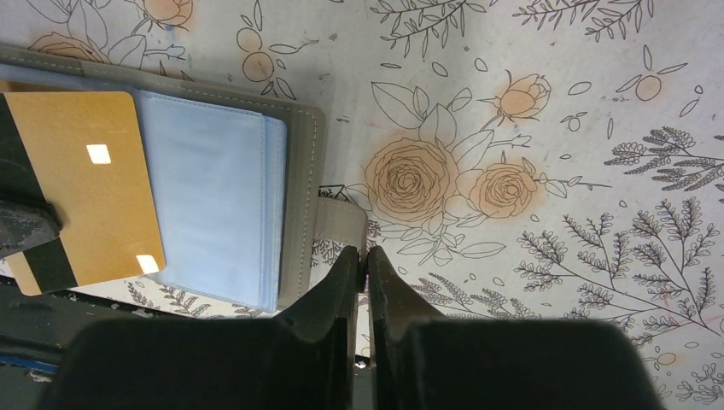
Of the pair the spot at pixel (661, 309) and the spot at pixel (405, 304), the one farther out is the spot at pixel (661, 309).
As the crow flies, the spot at pixel (405, 304) to the spot at pixel (453, 85) is 95 mm.
The estimated depth of the spot at pixel (615, 244) from the camera is 169 mm.
Of the spot at pixel (544, 237) and the spot at pixel (453, 85), nearest the camera position is the spot at pixel (453, 85).
In camera coordinates, the spot at pixel (477, 284) has a depth of 183 mm.
The spot at pixel (119, 243) lies at roughly 160 mm from the camera.
